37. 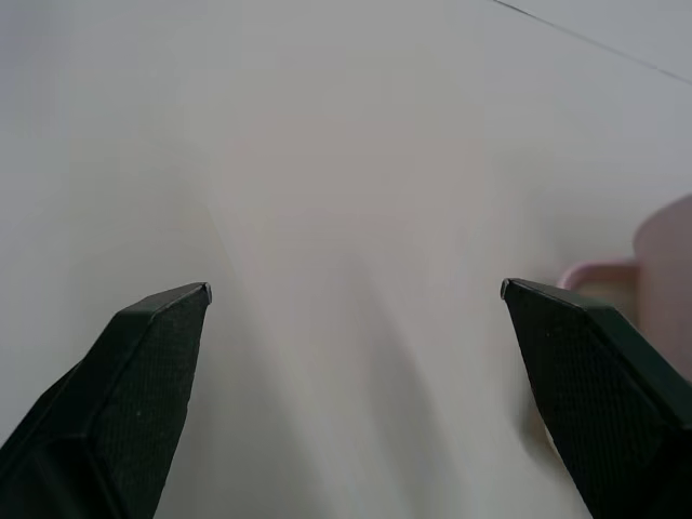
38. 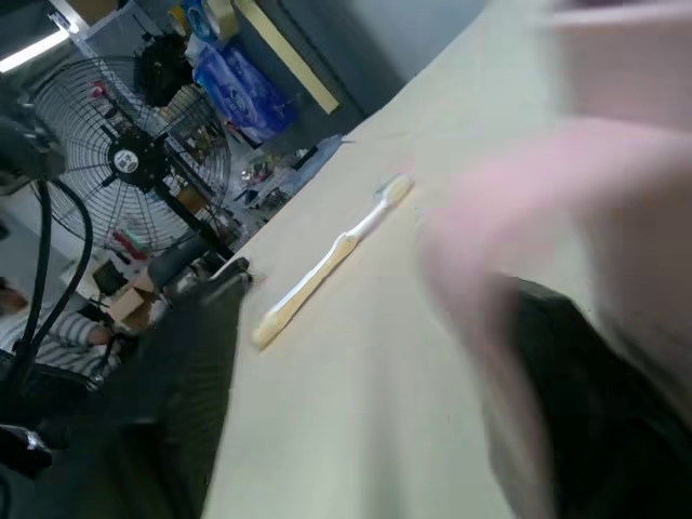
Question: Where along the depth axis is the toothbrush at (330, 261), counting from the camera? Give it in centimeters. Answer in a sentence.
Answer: The camera is separated from the toothbrush at (330, 261) by 33.3 cm.

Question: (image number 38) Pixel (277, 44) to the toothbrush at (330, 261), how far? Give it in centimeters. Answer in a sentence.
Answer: Pixel (277, 44) and the toothbrush at (330, 261) are 74.6 cm apart.

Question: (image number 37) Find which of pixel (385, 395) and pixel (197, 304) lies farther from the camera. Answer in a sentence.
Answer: Given pixel (385, 395) and pixel (197, 304), the farther one from the lens is pixel (385, 395).

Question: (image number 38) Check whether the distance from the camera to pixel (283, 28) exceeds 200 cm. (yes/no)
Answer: no

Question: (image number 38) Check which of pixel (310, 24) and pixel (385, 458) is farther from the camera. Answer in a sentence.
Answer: For pixel (310, 24) versus pixel (385, 458), the deeper object is pixel (310, 24).

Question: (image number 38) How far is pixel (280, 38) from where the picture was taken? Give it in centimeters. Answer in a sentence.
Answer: Measured from the camera, pixel (280, 38) is 90.2 cm away.

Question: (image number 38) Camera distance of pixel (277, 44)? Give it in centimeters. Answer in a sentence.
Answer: Pixel (277, 44) appears at a camera distance of 90.7 cm.

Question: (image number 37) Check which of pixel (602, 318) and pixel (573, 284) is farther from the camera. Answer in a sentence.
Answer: Measured from the camera, the farther of pixel (602, 318) and pixel (573, 284) is pixel (573, 284).

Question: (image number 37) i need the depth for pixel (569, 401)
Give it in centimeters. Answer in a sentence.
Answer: The depth at pixel (569, 401) is 7.3 cm.

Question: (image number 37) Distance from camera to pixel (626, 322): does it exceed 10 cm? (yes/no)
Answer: no

